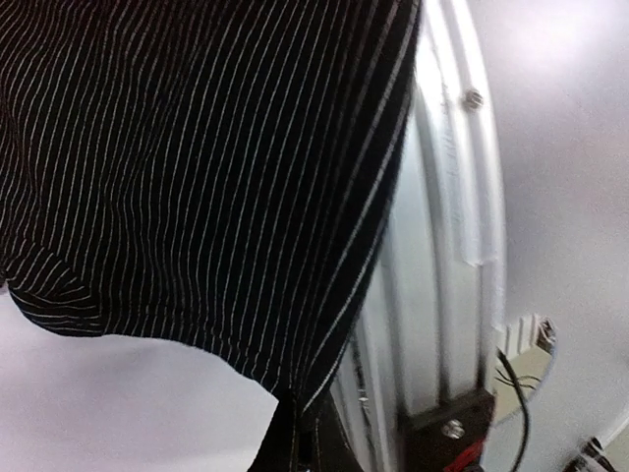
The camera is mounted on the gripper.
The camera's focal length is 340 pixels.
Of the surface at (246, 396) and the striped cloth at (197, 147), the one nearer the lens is the striped cloth at (197, 147).
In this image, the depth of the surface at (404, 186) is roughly 6 inches.
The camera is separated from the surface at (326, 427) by 3 inches.
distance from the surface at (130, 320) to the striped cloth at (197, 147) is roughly 4 inches
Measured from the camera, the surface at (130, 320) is 6 inches away.
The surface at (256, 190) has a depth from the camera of 5 inches.
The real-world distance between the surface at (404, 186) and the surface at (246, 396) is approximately 6 inches.
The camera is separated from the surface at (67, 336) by 6 inches.
